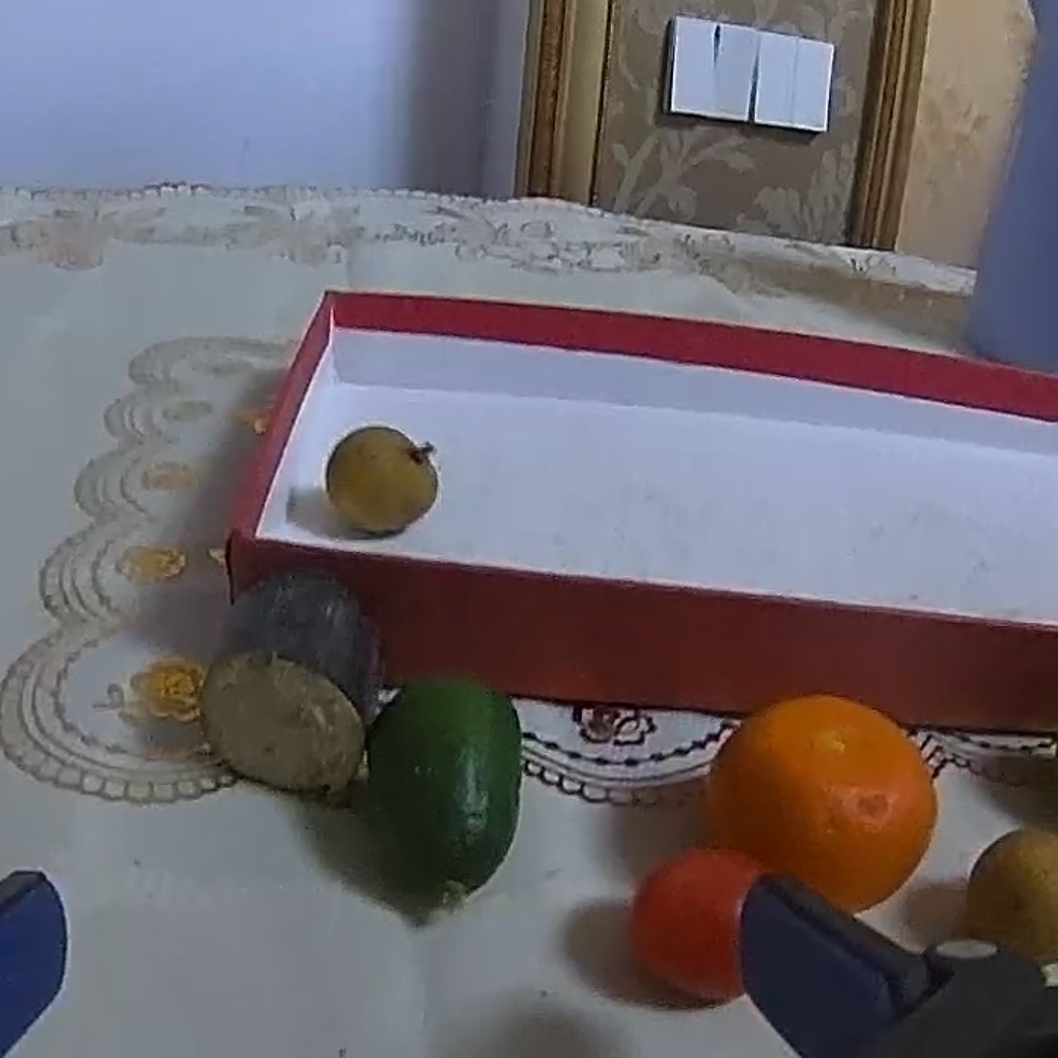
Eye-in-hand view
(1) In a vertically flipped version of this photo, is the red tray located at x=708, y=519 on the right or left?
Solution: right
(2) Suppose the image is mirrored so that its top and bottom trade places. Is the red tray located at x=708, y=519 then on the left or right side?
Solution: right
